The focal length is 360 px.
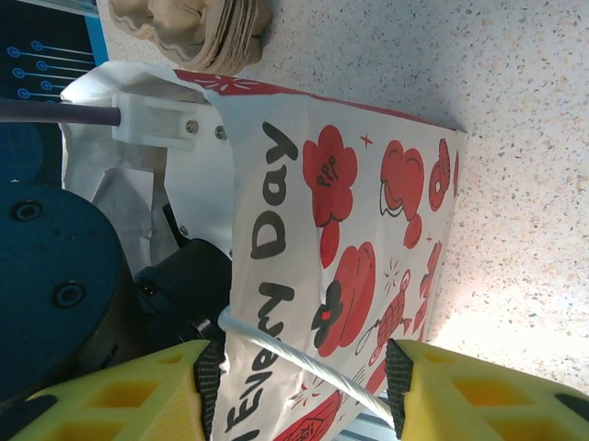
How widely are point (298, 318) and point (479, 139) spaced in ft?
0.77

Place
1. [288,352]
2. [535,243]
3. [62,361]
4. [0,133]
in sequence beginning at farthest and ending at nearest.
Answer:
[0,133]
[535,243]
[288,352]
[62,361]

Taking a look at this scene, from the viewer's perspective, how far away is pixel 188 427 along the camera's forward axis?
2.82 inches

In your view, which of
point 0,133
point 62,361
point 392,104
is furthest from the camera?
point 0,133

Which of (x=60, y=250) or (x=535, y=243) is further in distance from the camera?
(x=535, y=243)

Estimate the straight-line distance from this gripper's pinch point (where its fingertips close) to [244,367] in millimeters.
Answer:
33

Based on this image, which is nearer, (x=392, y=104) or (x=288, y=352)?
(x=288, y=352)

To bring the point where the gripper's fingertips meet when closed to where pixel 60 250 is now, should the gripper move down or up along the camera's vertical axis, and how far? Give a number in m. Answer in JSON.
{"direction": "up", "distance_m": 0.029}

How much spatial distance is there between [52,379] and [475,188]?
306mm

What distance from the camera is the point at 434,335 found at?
0.34 m

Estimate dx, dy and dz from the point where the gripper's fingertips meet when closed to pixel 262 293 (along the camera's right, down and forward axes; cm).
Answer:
(-1.2, -1.1, 2.8)

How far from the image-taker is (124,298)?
8.4cm

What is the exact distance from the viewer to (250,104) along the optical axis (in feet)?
0.36

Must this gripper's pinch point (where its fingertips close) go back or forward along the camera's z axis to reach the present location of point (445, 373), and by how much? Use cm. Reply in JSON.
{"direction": "back", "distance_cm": 2.3}

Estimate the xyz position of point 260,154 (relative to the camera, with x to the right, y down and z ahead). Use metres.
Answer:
(-0.011, -0.022, 0.112)

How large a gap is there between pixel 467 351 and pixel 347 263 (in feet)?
0.76

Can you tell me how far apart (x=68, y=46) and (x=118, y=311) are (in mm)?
832

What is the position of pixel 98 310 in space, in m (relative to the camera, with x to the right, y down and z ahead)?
(-0.042, 0.018, 0.075)

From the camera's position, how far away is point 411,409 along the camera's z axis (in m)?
0.07

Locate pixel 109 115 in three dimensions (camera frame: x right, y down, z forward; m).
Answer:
(-0.073, -0.043, 0.139)

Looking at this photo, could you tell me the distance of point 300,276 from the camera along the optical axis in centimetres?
13.5

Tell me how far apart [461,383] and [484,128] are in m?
0.27

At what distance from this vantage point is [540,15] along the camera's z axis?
9.81 inches

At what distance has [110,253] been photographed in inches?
3.30

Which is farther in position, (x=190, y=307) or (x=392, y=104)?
(x=392, y=104)

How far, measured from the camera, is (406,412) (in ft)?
0.26

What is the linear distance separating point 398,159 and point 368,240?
0.162 ft
